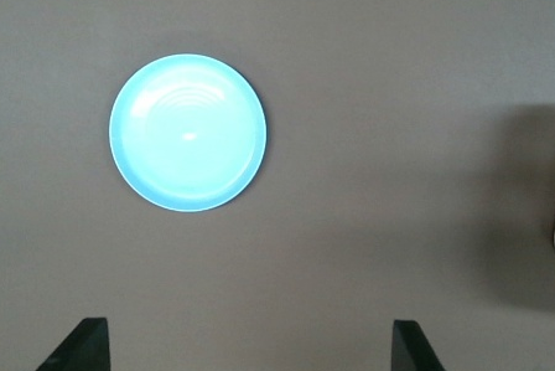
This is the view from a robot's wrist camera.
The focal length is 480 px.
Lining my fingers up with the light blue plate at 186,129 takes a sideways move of 103 mm to the left.
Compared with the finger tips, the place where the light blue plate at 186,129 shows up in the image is higher.
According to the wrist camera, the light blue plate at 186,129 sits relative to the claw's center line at 68 mm up.
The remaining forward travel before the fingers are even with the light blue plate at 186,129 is 422 mm.
